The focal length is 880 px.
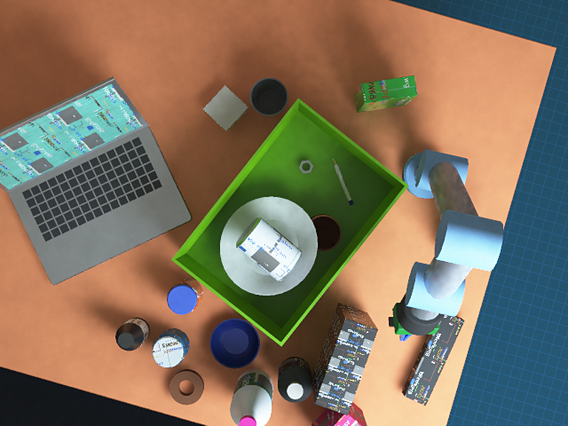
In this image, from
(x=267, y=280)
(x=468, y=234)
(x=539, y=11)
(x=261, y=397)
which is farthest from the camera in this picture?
(x=539, y=11)

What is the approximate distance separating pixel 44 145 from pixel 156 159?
22.2cm

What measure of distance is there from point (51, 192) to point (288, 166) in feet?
1.594

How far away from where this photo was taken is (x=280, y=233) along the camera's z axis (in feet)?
5.455

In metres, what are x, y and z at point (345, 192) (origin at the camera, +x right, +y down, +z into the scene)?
(0.125, -0.042, 1.774)

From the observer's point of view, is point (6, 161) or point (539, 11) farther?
point (539, 11)

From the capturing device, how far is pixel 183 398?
5.836ft

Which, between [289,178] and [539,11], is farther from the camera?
[539,11]

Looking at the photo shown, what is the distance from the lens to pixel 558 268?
2497 mm

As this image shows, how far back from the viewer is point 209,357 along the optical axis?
179.6 centimetres

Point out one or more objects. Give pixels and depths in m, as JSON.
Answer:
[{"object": "jar", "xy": [185, 296], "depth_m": 1.682}, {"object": "bowl", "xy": [234, 343], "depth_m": 1.790}]

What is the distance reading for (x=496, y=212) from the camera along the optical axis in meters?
1.784

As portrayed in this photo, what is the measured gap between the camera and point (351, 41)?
5.835ft

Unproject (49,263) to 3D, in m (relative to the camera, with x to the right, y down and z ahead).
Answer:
(-0.478, 0.102, 1.782)

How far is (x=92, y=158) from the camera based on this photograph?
1.776 m

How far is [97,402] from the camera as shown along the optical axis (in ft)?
7.179

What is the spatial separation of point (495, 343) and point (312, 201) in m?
0.987

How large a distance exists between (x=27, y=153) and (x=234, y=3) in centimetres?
51.2
